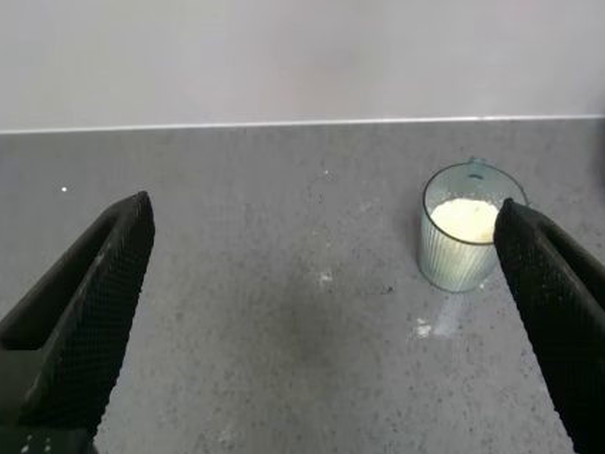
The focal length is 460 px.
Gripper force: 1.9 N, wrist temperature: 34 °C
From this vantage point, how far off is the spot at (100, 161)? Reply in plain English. The depth of the spot at (100, 161) is 24.6 inches.
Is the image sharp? It's slightly soft and grainy, but the main things are still clear.
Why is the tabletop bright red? It isn't red; the surface is speckled grey.
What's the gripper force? 1.9 N
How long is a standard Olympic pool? 50 metres
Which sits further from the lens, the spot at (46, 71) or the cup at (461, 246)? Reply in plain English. Seen from the camera, of the cup at (461, 246) and the spot at (46, 71) the further one is the spot at (46, 71).
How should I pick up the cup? Grip it gently around its sides and keep it upright so the contents don't spill.
